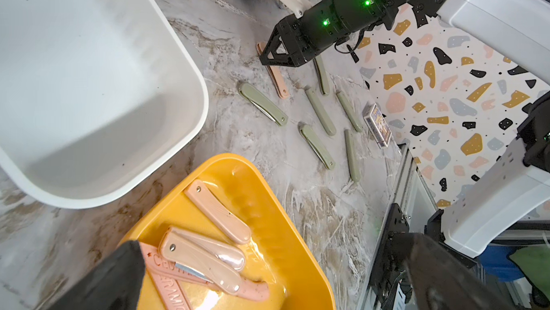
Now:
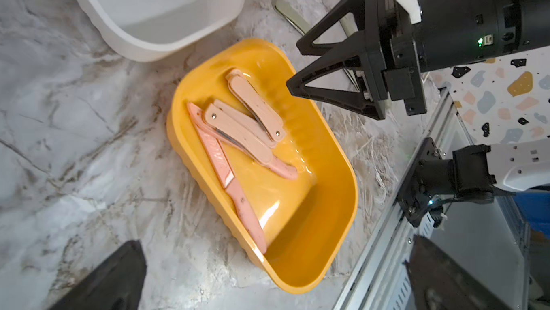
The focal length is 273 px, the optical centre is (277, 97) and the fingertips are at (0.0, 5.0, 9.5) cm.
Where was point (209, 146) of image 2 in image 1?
[164, 288]
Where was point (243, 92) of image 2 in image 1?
[205, 203]
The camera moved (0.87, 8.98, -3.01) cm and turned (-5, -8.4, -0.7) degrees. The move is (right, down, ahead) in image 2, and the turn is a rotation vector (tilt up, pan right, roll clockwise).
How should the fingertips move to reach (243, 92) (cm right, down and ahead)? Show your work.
Match in image 1: (205, 203)
Lens distortion: small, but non-square pixels can throw off triangulation
Depth by eye ≈ 34.3 cm
Right of the camera = (x − centre x) × depth ÷ focal length = (243 − 277) × 34.3 ÷ 273 = -4.3 cm
Down from the camera = (y − centre y) × depth ÷ focal length = (92 − 97) × 34.3 ÷ 273 = -0.6 cm
From the fingertips = (right, down, depth) − fingertips = (-4.3, -0.6, 34.3) − (0.0, 5.0, 9.5) = (-4.3, -5.6, 24.8) cm
If I closed now, would that point be between the fingertips? no
